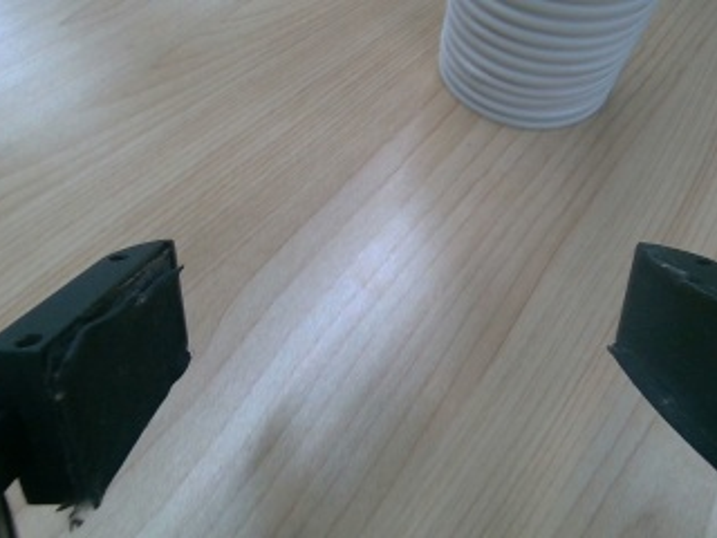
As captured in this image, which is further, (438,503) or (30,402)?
(438,503)

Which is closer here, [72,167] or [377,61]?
[72,167]

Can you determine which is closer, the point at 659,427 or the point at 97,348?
the point at 97,348

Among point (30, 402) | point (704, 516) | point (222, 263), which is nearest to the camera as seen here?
point (30, 402)

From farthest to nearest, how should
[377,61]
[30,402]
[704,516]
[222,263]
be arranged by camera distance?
1. [377,61]
2. [222,263]
3. [704,516]
4. [30,402]

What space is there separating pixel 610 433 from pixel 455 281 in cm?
6.2

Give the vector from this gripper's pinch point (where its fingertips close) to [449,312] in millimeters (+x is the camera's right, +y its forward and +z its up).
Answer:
(16, 41, -12)

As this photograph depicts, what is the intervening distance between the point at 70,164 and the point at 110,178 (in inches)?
0.69

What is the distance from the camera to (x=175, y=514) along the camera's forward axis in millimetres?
127

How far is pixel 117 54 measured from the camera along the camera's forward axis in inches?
8.29

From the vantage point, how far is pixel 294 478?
0.130 m

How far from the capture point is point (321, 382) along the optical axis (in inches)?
5.60

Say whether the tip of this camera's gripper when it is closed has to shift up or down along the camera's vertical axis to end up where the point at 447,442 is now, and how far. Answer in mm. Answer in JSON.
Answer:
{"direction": "down", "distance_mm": 46}

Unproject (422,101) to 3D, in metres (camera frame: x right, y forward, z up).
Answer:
(0.026, 0.196, 0.068)

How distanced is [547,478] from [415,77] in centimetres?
15.8

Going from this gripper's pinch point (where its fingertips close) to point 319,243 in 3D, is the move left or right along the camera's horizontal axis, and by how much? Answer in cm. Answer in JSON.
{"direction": "left", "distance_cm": 2.6}

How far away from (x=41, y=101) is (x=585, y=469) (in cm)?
23.4

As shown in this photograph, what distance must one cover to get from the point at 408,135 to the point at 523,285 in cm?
7.3

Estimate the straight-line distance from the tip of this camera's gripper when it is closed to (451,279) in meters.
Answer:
0.050

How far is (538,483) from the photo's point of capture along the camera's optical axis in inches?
5.04

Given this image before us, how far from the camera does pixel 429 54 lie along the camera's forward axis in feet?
0.691

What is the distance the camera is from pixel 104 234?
167 millimetres

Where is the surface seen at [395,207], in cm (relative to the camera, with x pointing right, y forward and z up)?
(1.3, 17.1, 2.2)

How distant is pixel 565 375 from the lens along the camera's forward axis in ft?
0.464

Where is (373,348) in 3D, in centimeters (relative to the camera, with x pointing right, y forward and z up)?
(0.5, 14.7, -2.4)

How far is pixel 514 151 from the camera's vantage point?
18.3cm
